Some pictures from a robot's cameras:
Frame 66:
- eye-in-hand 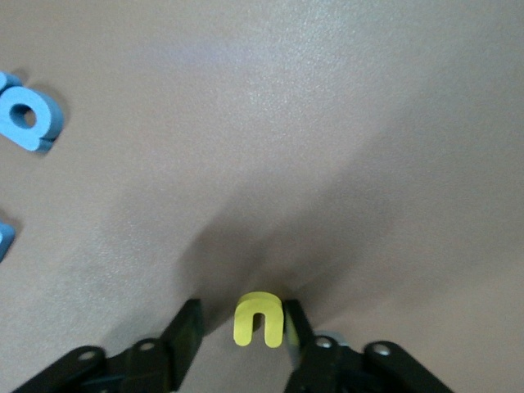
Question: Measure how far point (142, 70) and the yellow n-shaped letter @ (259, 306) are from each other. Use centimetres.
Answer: approximately 11.8cm

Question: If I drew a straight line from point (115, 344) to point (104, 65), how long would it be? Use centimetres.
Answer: approximately 13.3cm

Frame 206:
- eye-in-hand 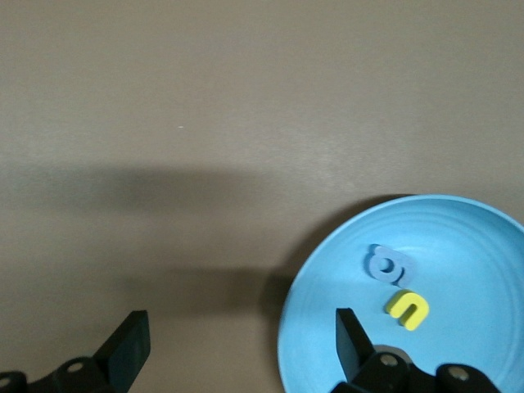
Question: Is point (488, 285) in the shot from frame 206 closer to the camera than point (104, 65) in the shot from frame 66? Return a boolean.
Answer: false

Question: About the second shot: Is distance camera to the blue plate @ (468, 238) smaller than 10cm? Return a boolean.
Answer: false

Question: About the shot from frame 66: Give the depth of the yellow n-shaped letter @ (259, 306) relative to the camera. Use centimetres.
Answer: approximately 14.4cm

